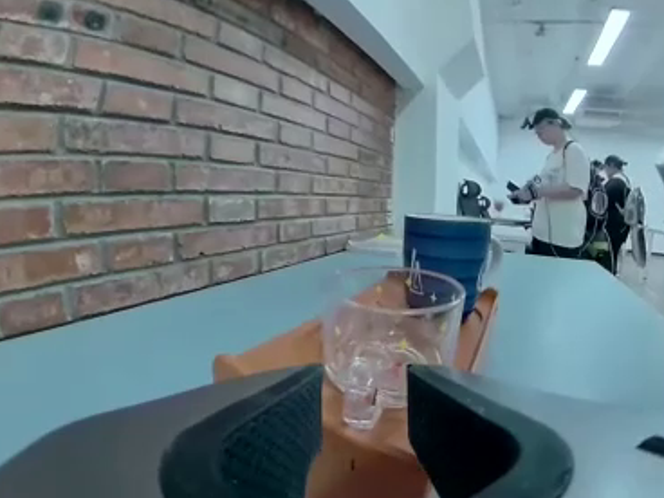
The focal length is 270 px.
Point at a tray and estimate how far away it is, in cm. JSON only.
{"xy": [368, 486], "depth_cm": 9.3}
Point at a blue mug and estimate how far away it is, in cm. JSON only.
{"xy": [457, 248], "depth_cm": 19.9}
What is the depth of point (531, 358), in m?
0.275
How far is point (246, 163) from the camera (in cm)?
51.8
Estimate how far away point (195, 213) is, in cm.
43.5
